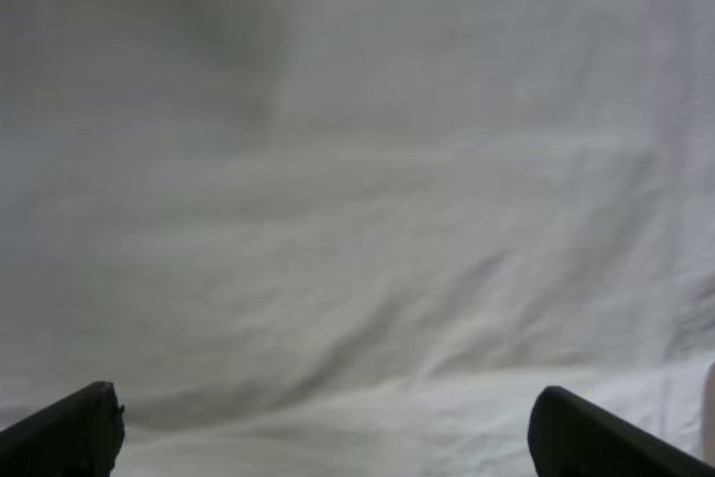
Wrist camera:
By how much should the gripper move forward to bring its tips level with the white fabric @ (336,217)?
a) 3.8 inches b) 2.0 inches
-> a) 3.8 inches
